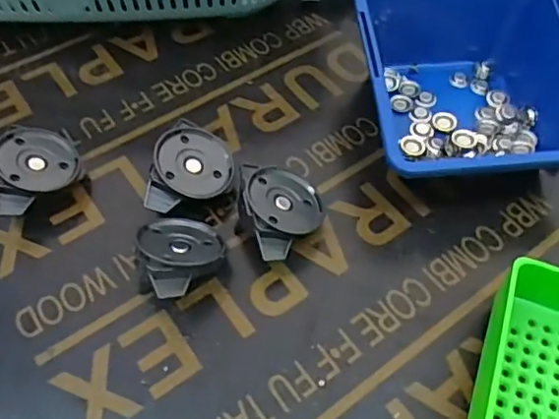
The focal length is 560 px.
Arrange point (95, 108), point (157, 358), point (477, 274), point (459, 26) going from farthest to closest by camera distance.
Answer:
point (459, 26) > point (95, 108) > point (477, 274) > point (157, 358)

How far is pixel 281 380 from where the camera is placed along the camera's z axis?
25.4cm

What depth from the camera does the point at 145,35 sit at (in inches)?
15.21

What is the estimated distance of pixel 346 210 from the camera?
305 mm

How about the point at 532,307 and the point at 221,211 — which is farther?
the point at 221,211

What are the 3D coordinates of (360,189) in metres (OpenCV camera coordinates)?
(0.045, -0.011, 0.314)

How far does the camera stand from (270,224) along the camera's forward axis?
0.274 meters

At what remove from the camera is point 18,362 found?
0.255 metres

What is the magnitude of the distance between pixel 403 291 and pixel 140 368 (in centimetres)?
13.1

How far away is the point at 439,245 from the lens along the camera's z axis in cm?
29.5

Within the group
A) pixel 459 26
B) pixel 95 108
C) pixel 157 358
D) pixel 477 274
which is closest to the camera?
pixel 157 358

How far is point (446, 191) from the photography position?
1.031 ft

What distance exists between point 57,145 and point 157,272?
0.109 metres

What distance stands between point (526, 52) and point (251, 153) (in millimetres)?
191

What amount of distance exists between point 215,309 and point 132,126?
13.2 centimetres

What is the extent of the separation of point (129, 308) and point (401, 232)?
0.475 feet

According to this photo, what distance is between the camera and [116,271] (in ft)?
0.927

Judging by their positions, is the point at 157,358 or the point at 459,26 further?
the point at 459,26

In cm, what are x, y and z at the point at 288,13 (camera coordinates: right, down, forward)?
(0.7, -14.0, 40.2)

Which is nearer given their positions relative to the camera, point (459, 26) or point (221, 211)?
point (221, 211)

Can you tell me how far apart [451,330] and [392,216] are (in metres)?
0.069

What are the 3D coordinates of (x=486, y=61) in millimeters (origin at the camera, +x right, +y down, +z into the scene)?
(137, -98, 372)

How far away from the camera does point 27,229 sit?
296 millimetres
